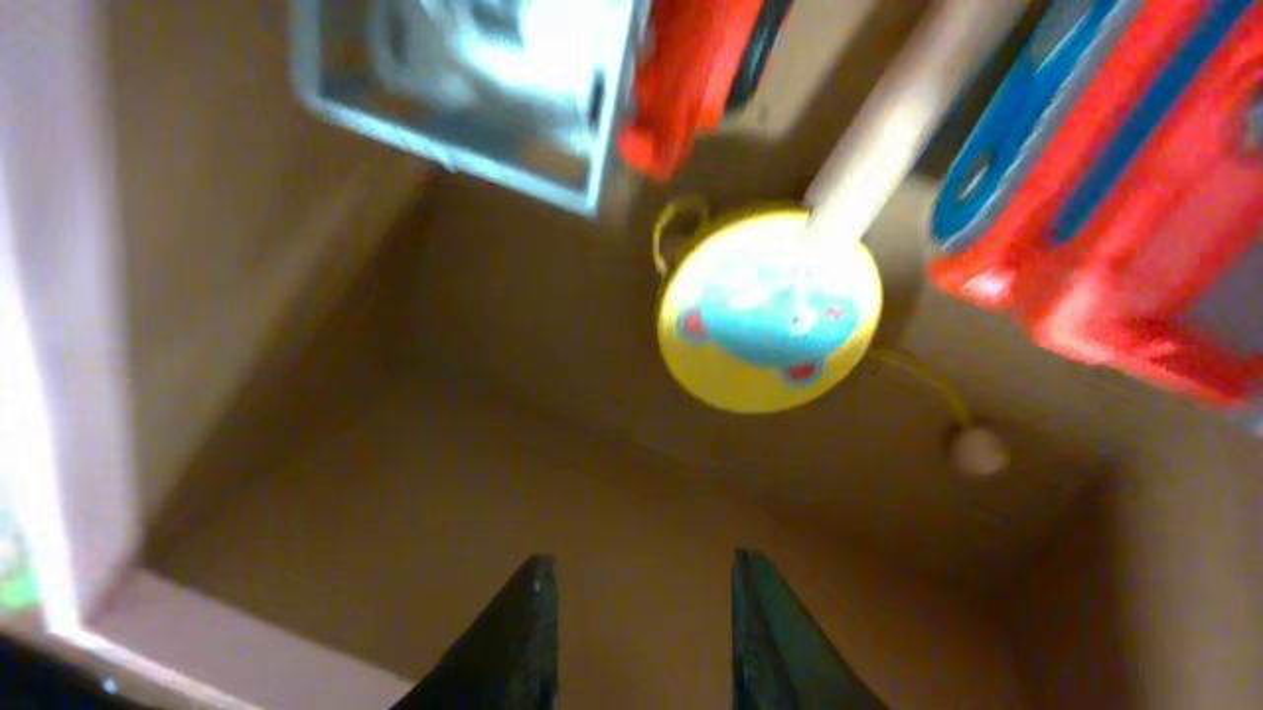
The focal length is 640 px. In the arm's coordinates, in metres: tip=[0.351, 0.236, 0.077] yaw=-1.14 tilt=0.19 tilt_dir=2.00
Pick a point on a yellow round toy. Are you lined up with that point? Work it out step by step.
Yellow round toy: at (770, 308)
Where the gripper would land: (677, 396)
Gap right in the picture ≈ 0.019 m
Gap up in the picture ≈ 0.022 m
Picture right, in the arm's axes = (cos(yaw), sin(yaw)) = (cos(-1.14), sin(-1.14)) = (0.418, -0.909)
Picture up, in the arm's axes = (-sin(yaw), cos(yaw)) = (0.909, 0.418)
Move = gap right × picture right + gap up × picture up = 0.019 × (0.418, -0.909) + 0.022 × (0.909, 0.418) = (0.028, -0.008) m
Target = tip + move = (0.351, 0.236) + (0.028, -0.008) = (0.379, 0.228) m
Length of the move = √(0.028² + (-0.008)²) = 0.029 m
Lined up (within 0.02 m)? 0.029 ≥ 0.02, so no
